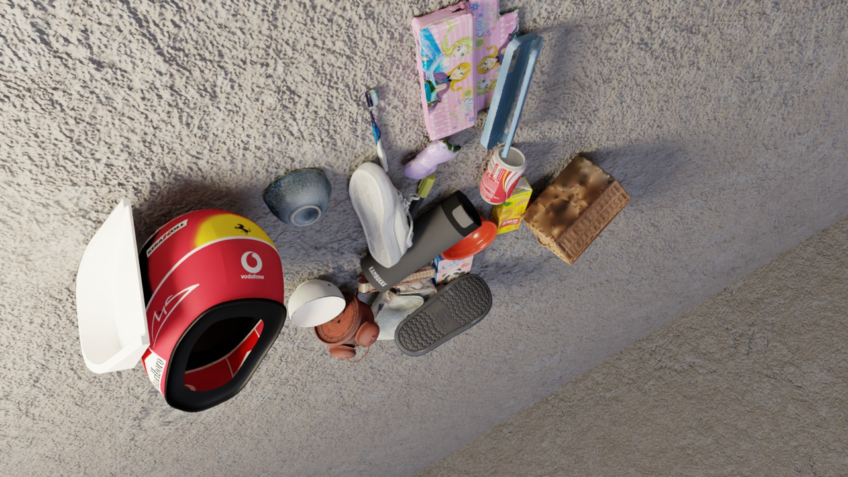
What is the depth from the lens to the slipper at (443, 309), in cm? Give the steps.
Opposite edges: (400, 349), (487, 284)
Real size parallel to the image plane ~ 24.5 cm
Size in the image = sqrt((487 - 400)**2 + (349 - 284)**2) = 109 px
Focal length ~ 610 px
Distance from the camera = focal length * real size / size in the image = 610 * 24.5 / 109 = 137.1 cm
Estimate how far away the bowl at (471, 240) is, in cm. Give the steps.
Opposite edges: (450, 260), (492, 221)
Real size parallel to the image plane ~ 11.8 cm
Size in the image = sqrt((492 - 450)**2 + (260 - 221)**2) = 57 px
Distance from the camera = focal length * real size / size in the image = 610 * 11.8 / 57 = 126.3 cm
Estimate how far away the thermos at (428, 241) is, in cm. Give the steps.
Opposite edges: (366, 279), (473, 204)
Real size parallel to the image plane ~ 25.4 cm
Size in the image = sqrt((473 - 366)**2 + (279 - 204)**2) = 131 px
Distance from the camera = focal length * real size / size in the image = 610 * 25.4 / 131 = 118.3 cm
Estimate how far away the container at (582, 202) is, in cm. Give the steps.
Opposite edges: (607, 173), (542, 245)
Real size parallel to the image plane ~ 19.9 cm
Size in the image = sqrt((607 - 542)**2 + (245 - 173)**2) = 97 px
Distance from the camera = focal length * real size / size in the image = 610 * 19.9 / 97 = 125.1 cm
